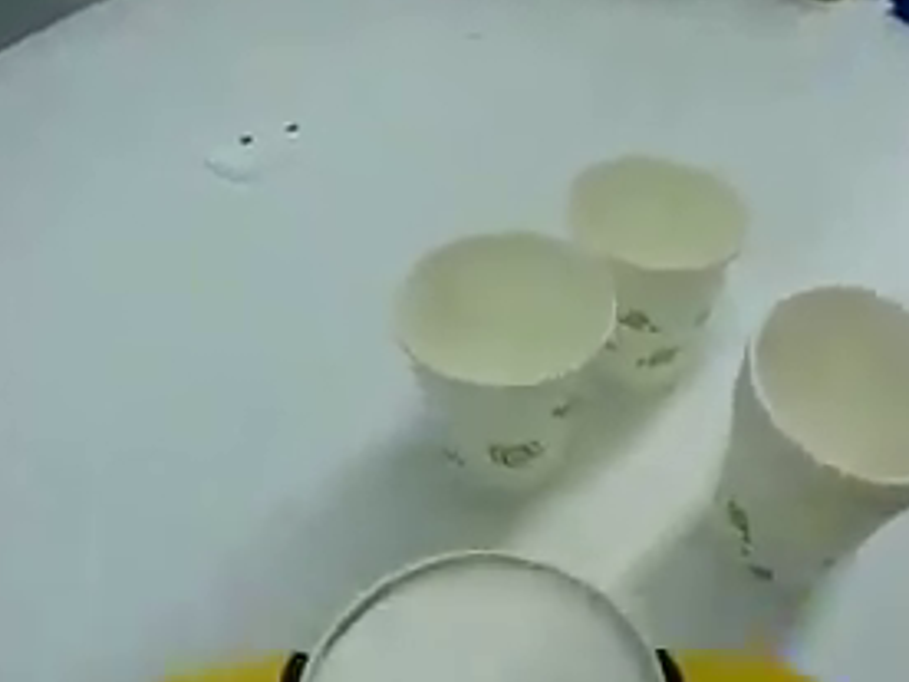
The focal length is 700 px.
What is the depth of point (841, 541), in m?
0.185
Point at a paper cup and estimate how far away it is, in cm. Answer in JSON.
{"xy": [657, 219], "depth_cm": 26.0}
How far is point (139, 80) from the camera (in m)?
0.586
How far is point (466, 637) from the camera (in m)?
0.092
